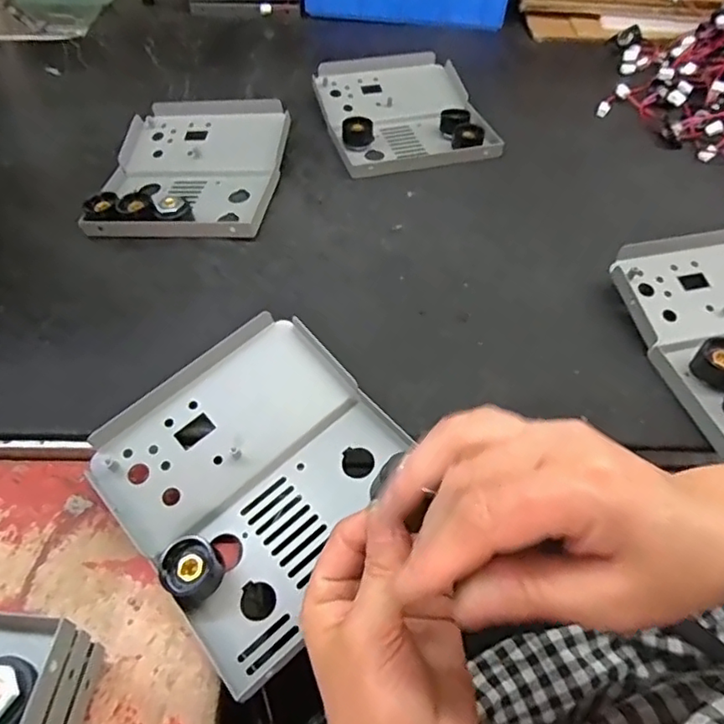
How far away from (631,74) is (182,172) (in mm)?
548

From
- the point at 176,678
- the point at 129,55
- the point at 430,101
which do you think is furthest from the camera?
the point at 129,55

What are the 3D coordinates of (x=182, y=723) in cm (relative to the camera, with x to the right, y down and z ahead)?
(-8.7, 17.5, 28.3)

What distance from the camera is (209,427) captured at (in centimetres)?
36.3

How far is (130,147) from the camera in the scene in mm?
580

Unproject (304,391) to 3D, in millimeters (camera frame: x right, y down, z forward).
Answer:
(-37, 19, 375)

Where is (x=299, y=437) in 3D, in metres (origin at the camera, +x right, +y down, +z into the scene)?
(-0.039, 0.047, 0.362)

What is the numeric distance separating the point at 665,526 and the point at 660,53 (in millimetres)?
744

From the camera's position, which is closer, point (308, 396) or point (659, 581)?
point (659, 581)

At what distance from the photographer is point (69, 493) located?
14.25 inches

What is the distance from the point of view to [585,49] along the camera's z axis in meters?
0.759

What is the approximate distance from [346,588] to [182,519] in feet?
0.426

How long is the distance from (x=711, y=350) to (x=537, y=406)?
5.02 inches

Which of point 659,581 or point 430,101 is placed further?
point 430,101

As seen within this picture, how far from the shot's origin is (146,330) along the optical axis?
1.392 ft

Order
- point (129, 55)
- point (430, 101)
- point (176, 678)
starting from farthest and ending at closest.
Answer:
point (129, 55) → point (430, 101) → point (176, 678)

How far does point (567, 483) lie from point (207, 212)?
42.8 cm

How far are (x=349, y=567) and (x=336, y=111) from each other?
0.509 metres

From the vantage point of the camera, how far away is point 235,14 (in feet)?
2.786

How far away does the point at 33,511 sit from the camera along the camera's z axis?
1.162 ft

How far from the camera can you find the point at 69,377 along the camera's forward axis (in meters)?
0.399

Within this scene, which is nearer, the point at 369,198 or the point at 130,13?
the point at 369,198

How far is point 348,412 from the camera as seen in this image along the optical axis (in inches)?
14.61
